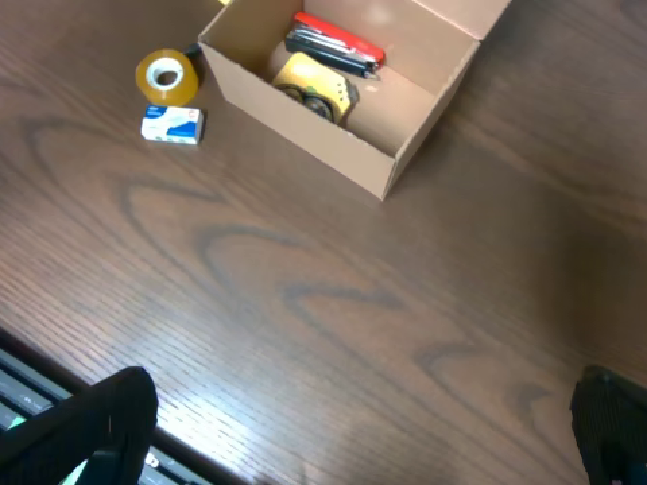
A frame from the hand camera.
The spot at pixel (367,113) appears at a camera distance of 44.8 centimeters.
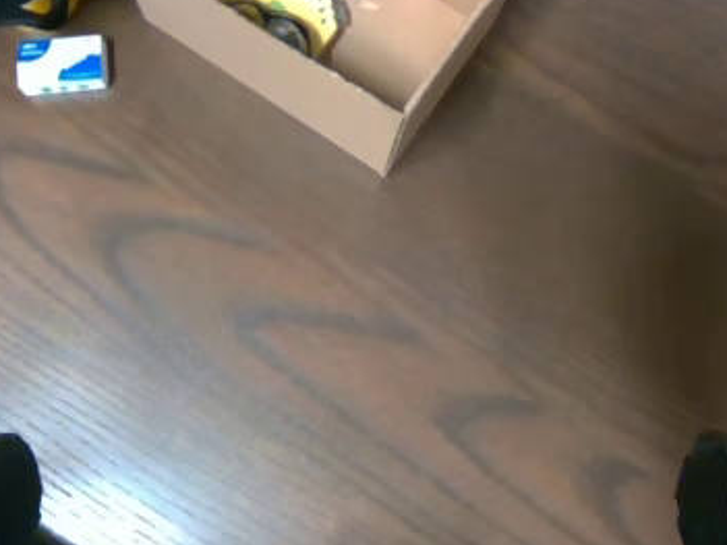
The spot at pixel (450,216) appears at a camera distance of 43.0 centimeters.
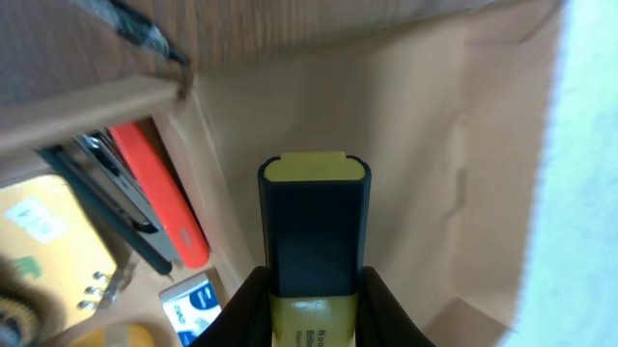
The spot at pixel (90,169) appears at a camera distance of 14.6 centimeters.
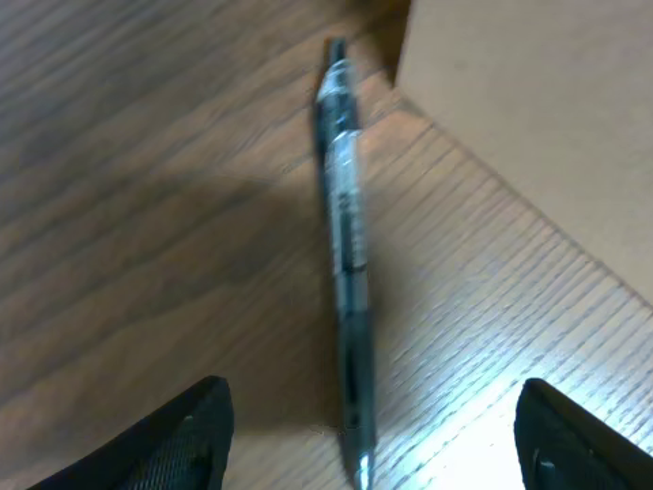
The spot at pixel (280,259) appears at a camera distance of 14.4 centimeters.
